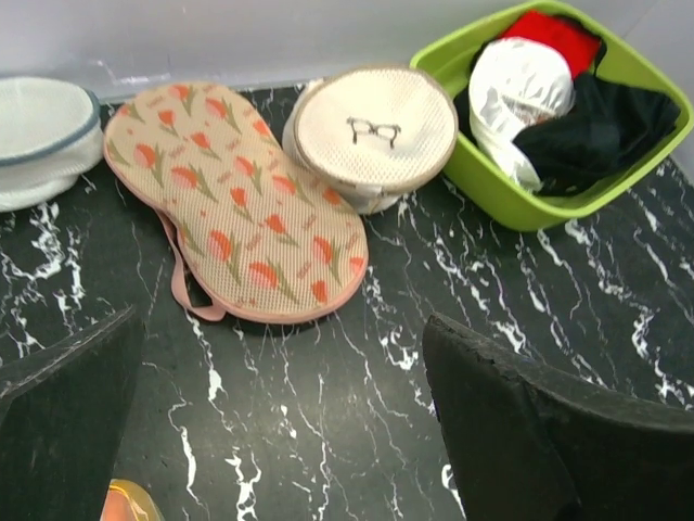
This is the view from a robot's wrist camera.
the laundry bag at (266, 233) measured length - 298 mm.
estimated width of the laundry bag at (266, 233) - 165 mm.
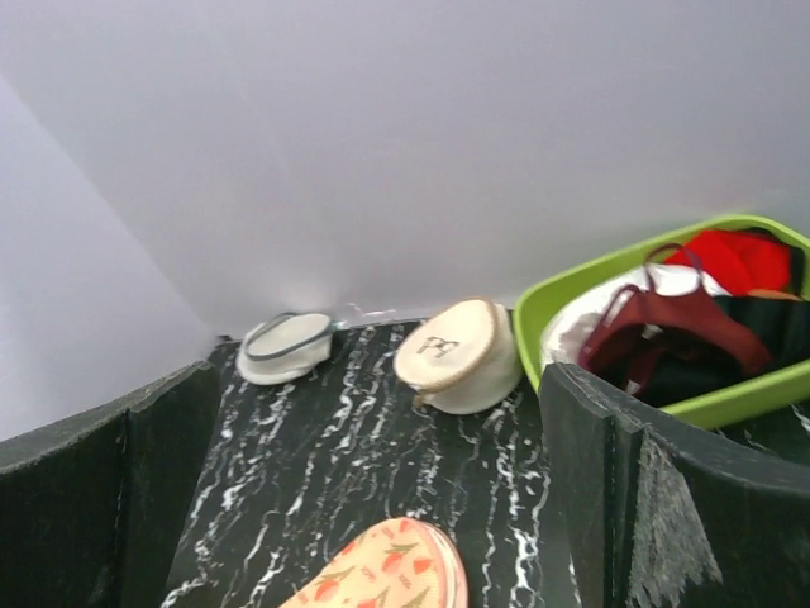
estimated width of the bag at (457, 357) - 142 mm.
